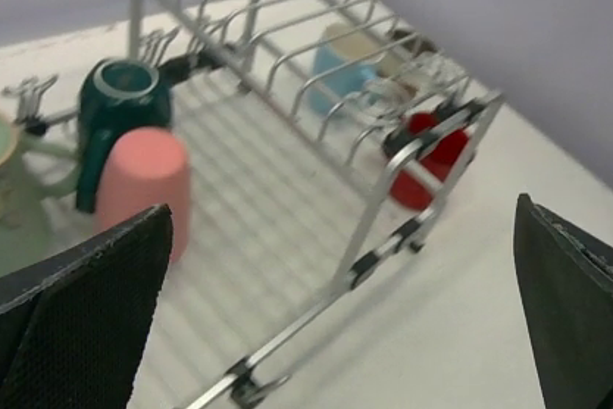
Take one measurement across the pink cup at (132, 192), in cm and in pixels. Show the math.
Real size ≈ 7.0 cm
Edges: (97, 191), (191, 196)
Size in the image = √((191 - 97)² + (196 - 191)²) = 94 px
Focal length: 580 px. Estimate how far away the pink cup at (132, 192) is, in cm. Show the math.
Depth = focal length × real size / size in the image = 580 × 7.0 / 94 = 43.2 cm
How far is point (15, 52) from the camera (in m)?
0.660
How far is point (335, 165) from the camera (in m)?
0.405
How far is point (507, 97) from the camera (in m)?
0.965
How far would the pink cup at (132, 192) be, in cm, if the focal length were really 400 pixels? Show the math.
Depth = focal length × real size / size in the image = 400 × 7.0 / 94 = 29.8 cm
